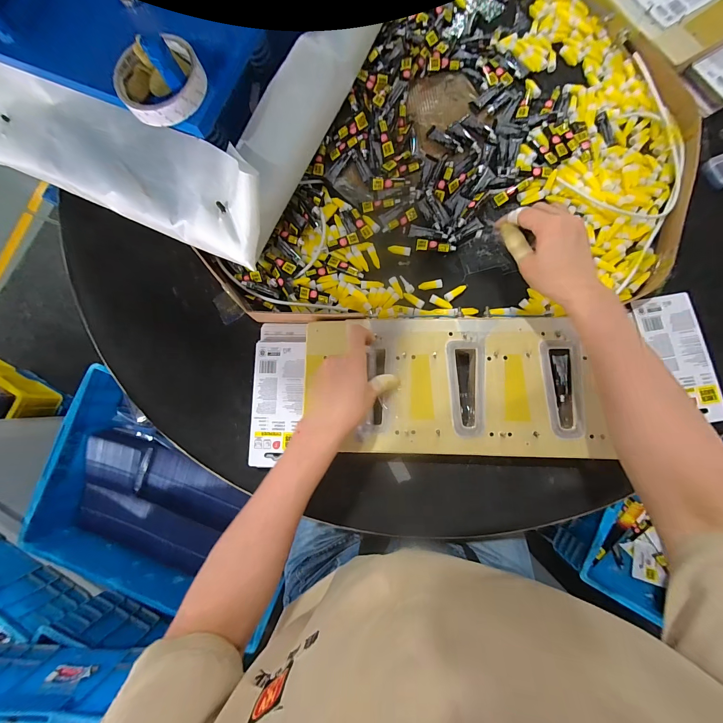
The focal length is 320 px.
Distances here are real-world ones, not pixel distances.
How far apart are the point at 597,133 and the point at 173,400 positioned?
2.323ft

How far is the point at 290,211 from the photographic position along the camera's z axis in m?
0.468

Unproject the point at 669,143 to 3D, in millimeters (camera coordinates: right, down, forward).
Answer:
(419, -296, 435)

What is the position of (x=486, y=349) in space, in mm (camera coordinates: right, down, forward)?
(152, -15, 388)

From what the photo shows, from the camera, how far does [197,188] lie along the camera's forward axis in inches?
15.55

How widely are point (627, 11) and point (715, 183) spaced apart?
0.272m

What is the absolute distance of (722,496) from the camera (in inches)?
9.01

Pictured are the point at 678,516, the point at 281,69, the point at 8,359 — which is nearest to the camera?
the point at 678,516

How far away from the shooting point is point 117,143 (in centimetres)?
42.4

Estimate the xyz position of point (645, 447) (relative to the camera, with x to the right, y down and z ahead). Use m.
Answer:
(0.238, 0.072, 0.268)

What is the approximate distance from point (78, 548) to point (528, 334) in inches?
36.60

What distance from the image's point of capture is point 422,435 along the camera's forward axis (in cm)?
37.8

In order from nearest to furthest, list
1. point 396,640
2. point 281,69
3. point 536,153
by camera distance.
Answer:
point 396,640
point 281,69
point 536,153

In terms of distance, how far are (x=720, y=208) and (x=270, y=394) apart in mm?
643

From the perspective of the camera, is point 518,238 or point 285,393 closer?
point 518,238

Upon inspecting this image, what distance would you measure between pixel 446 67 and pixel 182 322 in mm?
550

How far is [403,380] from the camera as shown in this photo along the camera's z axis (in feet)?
1.280

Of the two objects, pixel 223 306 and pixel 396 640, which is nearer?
pixel 396 640

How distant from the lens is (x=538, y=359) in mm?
380

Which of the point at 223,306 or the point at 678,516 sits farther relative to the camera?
the point at 223,306

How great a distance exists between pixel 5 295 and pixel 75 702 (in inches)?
68.22

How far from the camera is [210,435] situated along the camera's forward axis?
44.4 centimetres

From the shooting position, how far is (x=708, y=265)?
0.431 metres
